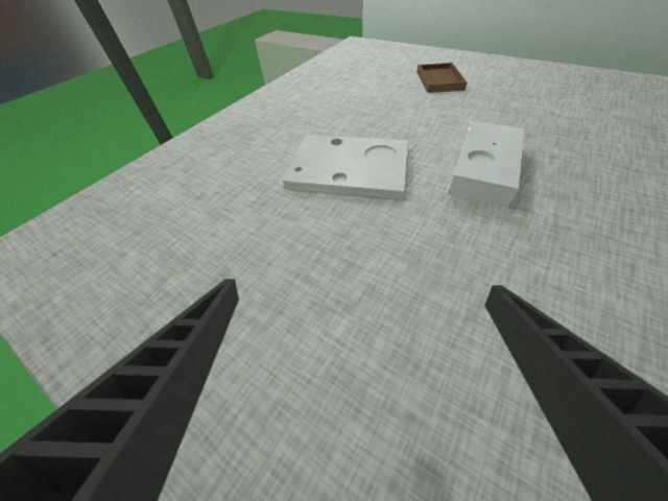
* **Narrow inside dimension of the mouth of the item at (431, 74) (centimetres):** 5.1 centimeters
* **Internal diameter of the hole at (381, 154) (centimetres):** 3.8 centimeters
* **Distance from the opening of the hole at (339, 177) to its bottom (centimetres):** 0.5 centimeters
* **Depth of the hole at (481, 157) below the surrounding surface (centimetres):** 0.5 centimeters
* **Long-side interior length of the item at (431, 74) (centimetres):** 7.8 centimeters
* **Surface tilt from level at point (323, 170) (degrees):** 0 degrees
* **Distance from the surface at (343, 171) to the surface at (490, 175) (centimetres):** 14.4 centimeters
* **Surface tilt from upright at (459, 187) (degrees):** 0 degrees
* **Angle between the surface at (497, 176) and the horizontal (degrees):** 0 degrees
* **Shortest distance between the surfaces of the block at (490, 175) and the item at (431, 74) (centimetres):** 13.8 centimeters
